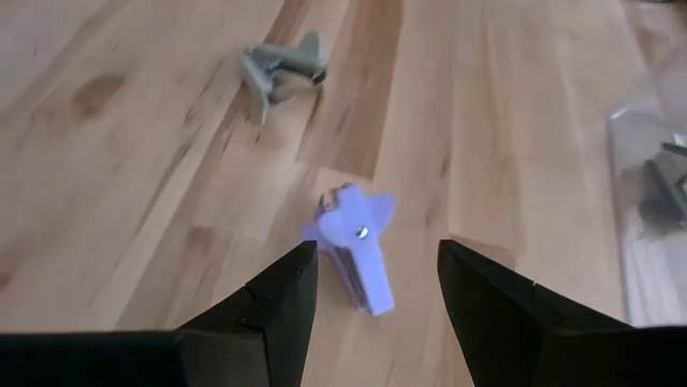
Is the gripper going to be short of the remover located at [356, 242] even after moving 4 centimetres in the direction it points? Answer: No
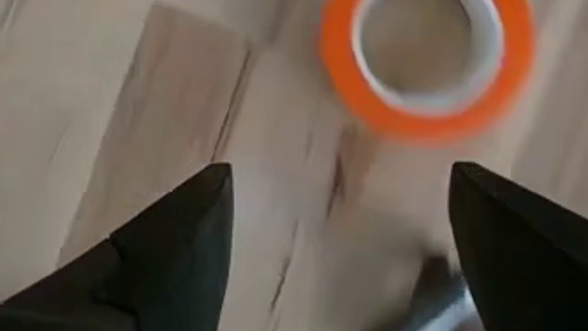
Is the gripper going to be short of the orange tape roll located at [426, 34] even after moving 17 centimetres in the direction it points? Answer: No
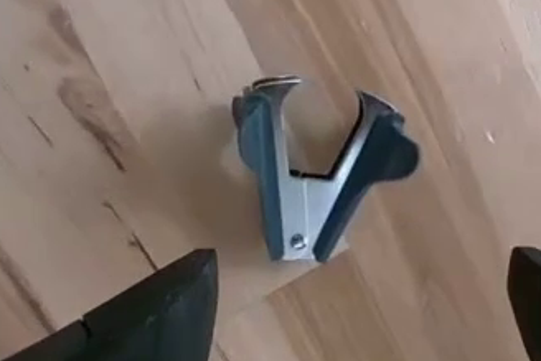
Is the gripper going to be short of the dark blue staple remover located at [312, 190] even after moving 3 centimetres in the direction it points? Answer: Yes
